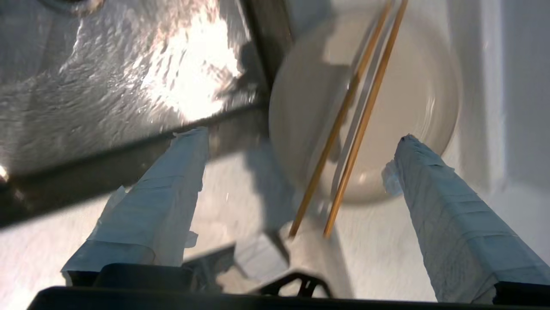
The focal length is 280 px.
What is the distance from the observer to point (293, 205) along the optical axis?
0.320 m

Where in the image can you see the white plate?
[412, 99]
